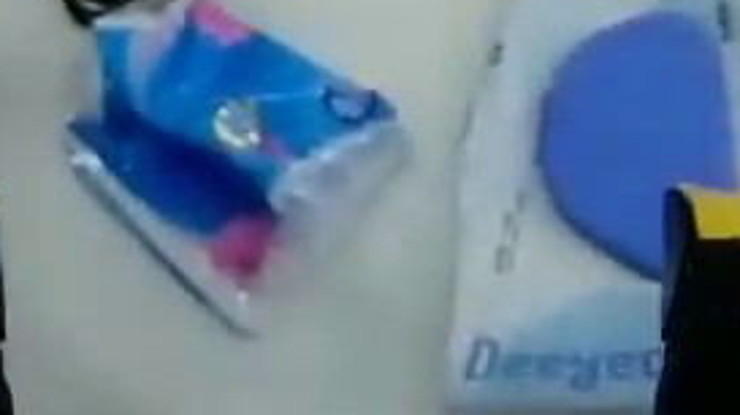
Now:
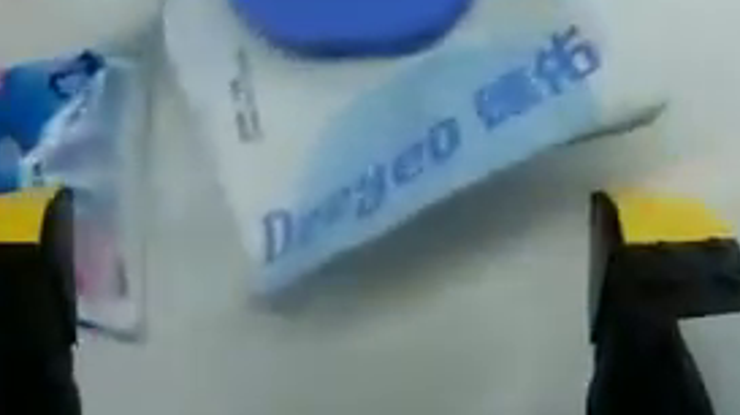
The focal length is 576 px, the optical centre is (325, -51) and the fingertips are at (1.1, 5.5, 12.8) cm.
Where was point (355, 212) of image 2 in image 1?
[569, 381]
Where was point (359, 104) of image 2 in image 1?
[602, 297]
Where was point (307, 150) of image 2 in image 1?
[541, 307]
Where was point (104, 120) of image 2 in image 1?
[355, 157]
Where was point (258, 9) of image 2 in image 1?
[556, 171]
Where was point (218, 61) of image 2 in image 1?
[502, 189]
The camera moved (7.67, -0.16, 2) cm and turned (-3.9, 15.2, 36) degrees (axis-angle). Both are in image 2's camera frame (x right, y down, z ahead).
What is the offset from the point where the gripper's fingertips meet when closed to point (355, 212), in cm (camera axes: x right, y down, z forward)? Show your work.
Match in image 1: (569, 381)
Lens distortion: too large to triangulate
Estimated depth ≈ 11.3 cm
Right of the camera ≈ 0.6 cm
Down from the camera ≈ 5.6 cm
From the fingertips = (right, down, depth) - fingertips = (0.6, 5.6, 11.3) - (1.1, 5.5, 12.8) = (-0.5, 0.1, -1.5) cm
Between the fingers? yes
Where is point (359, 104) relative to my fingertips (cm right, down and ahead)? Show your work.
Match in image 1: (602, 297)
Lens distortion: too large to triangulate
Estimated depth ≈ 14.2 cm
Right of the camera = (x - centre x) * depth / focal length = (359 - 325) * 14.2 / 576 = 0.8 cm
Down from the camera = (y - centre y) * depth / focal length = (104 - (-51)) * 14.2 / 576 = 3.8 cm
From the fingertips = (right, down, depth) - fingertips = (0.8, 3.8, 14.2) - (1.1, 5.5, 12.8) = (-0.3, -1.7, 1.4) cm
Between the fingers? maybe
